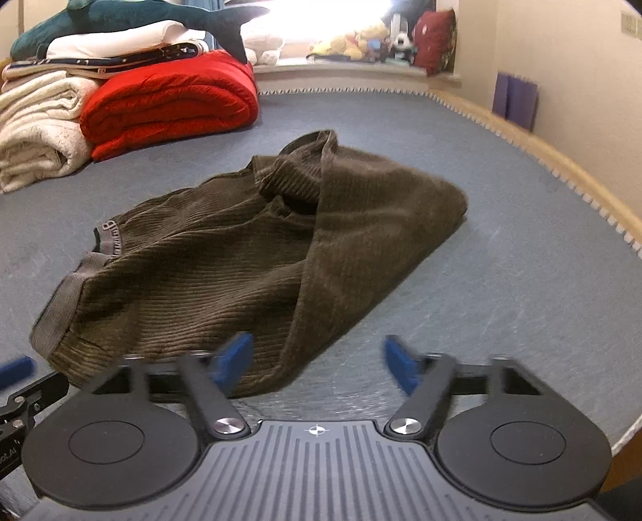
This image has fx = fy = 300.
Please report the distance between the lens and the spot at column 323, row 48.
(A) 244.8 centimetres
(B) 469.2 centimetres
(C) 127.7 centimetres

(C)

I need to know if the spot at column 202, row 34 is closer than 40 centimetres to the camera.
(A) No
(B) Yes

(A)

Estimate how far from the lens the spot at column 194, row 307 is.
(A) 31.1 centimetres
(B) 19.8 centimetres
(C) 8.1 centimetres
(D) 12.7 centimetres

(A)

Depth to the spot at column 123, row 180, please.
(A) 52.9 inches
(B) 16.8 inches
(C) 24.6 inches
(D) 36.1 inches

(C)

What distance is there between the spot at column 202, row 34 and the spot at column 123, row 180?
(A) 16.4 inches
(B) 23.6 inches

(B)

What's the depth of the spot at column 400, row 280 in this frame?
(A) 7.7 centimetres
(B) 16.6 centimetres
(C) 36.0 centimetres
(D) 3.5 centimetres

(C)

